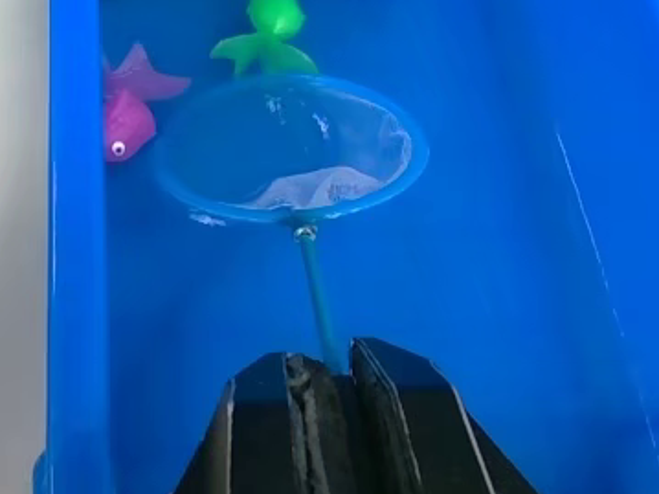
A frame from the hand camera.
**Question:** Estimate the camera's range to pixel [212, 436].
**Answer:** 6.8 cm.

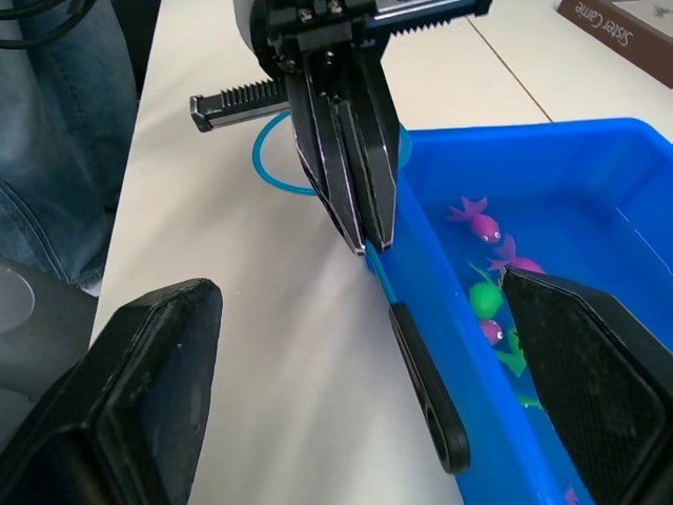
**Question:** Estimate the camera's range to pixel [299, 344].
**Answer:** 22.5 cm.

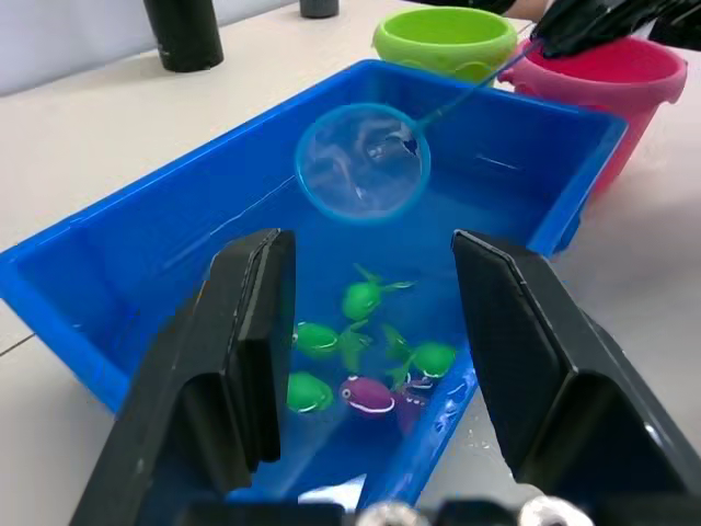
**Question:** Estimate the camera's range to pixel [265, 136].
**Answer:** 28.3 cm.

